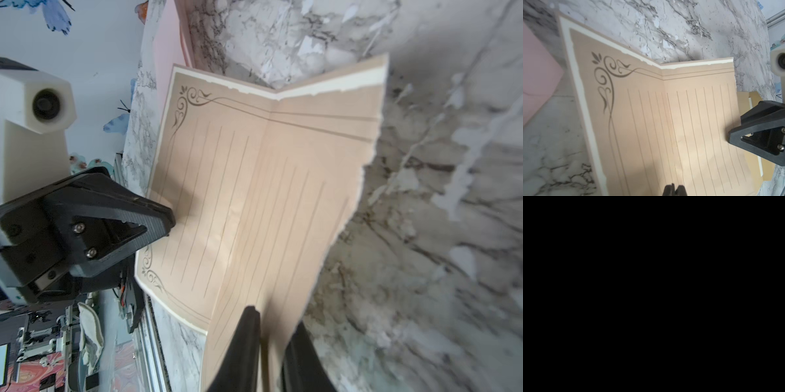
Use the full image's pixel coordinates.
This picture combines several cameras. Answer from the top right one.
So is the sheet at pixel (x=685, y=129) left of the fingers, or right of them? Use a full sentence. To center on the sheet at pixel (x=685, y=129), the arm must translate right.
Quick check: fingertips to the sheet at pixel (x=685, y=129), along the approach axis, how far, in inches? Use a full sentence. In the pointing direction, the distance still to close between the jaws and the sheet at pixel (x=685, y=129) is 2.4 inches.
